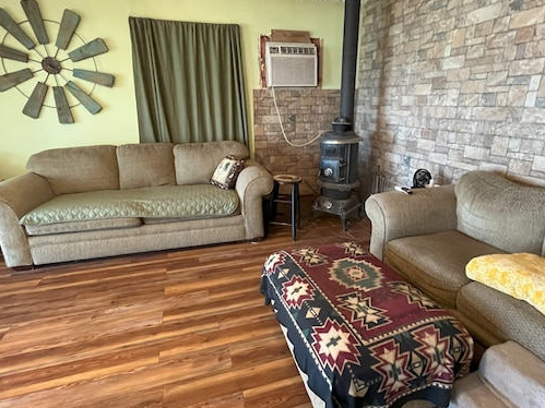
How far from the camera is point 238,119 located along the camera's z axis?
3.50 meters

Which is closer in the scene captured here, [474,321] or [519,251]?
[474,321]

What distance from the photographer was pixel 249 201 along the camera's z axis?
2.79m

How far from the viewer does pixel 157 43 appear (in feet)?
10.4

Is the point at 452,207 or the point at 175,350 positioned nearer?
the point at 175,350

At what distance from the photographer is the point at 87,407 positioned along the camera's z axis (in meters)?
1.37

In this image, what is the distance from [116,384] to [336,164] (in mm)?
2456

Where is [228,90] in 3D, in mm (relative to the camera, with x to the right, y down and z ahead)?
(-470, -1233, 3400)

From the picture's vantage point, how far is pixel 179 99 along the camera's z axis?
3303mm

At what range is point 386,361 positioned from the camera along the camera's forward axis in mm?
1076

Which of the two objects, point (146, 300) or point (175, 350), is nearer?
point (175, 350)

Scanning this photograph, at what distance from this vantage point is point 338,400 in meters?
1.04

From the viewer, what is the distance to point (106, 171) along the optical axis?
3043 mm

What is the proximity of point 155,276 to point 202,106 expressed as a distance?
190cm

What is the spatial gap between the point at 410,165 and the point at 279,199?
1.36 metres

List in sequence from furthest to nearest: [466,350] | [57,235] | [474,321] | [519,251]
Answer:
[57,235] → [519,251] → [474,321] → [466,350]

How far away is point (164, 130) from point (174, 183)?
0.60 meters

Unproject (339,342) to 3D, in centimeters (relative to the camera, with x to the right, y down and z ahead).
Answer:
(25, 51, 114)

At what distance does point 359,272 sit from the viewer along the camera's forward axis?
1601mm

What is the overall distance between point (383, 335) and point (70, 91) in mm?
3477

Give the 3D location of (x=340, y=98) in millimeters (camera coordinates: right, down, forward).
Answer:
(754, -1167, 3468)

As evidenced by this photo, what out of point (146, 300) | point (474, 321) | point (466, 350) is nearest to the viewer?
point (466, 350)

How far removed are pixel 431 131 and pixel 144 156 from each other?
272 centimetres
